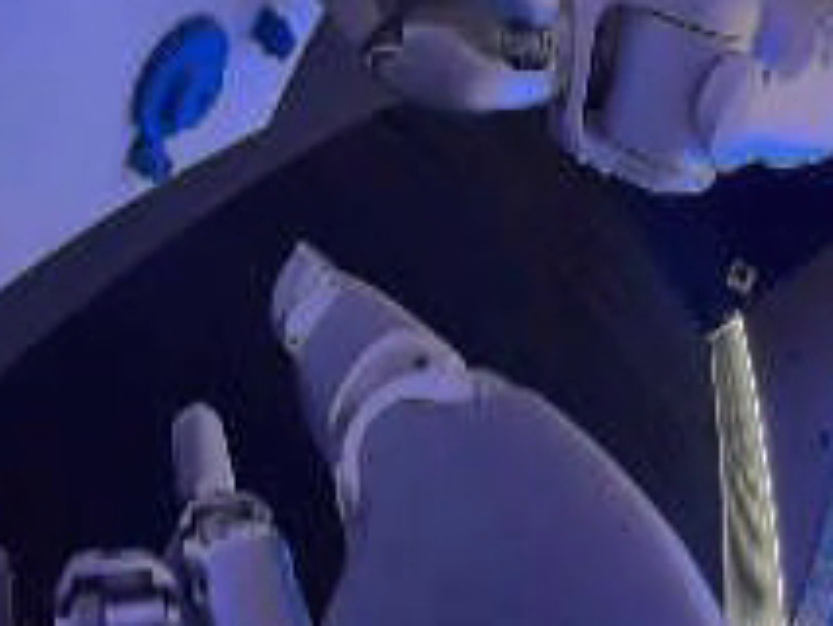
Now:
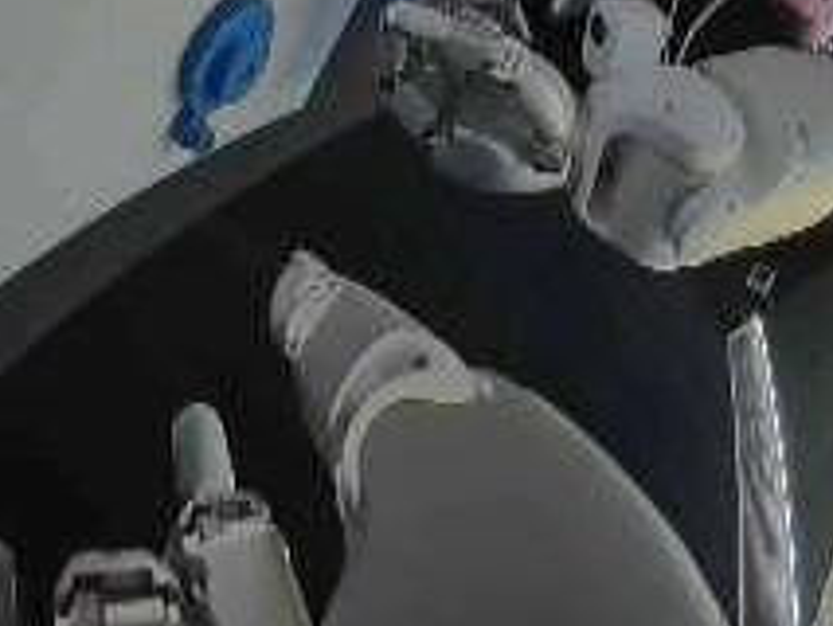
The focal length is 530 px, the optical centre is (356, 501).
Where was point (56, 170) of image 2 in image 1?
[10, 208]
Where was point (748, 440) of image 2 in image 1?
[731, 441]
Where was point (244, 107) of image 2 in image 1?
[202, 132]
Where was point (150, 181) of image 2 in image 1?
[109, 211]
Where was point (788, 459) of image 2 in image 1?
[769, 459]
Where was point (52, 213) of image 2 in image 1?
[9, 249]
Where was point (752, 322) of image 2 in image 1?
[733, 321]
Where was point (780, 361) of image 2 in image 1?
[759, 359]
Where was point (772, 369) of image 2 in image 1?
[752, 366]
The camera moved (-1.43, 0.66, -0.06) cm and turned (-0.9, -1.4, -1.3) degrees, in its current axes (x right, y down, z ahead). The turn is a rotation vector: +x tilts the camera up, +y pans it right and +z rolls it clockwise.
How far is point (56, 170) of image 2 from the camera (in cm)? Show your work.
In image 1: (10, 208)
Lens distortion: too large to triangulate
Estimated depth ≈ 19.8 cm
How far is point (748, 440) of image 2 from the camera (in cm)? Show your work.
In image 1: (731, 441)
Lens distortion: too large to triangulate
Estimated depth ≈ 196.4 cm
